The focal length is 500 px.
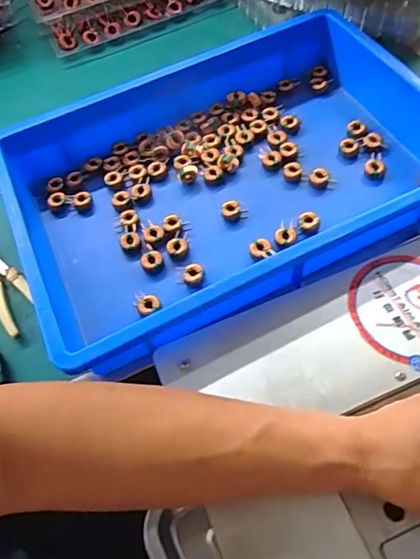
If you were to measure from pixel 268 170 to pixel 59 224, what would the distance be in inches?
9.45

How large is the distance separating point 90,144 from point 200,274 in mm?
218

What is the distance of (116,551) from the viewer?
50.2cm

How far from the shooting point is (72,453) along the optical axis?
1.083 feet

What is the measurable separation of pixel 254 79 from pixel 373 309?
12.63 inches

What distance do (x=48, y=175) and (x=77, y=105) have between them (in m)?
0.09

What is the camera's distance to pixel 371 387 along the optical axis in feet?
1.31

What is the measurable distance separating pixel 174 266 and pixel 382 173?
0.808ft

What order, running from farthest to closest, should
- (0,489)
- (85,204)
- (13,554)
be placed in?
(85,204)
(13,554)
(0,489)

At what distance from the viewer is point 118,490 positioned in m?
0.34

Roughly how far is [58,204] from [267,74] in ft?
0.97

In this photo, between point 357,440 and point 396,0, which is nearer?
point 357,440

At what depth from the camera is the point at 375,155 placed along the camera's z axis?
530 millimetres

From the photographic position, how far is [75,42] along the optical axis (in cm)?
66.7

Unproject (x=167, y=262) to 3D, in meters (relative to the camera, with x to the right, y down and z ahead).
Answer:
(-0.043, -0.019, 0.501)

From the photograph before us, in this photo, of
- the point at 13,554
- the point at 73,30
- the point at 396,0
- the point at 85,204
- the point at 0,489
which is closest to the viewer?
the point at 0,489

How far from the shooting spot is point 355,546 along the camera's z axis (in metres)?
0.36

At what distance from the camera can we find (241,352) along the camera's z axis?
420 millimetres

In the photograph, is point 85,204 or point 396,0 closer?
point 85,204

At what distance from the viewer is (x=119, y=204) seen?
0.54 m

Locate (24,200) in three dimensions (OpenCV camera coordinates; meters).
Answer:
(-0.206, -0.089, 0.537)

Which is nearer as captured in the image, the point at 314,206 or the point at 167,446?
the point at 167,446

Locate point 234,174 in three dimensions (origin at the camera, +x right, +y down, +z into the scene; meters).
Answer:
(0.028, -0.119, 0.548)
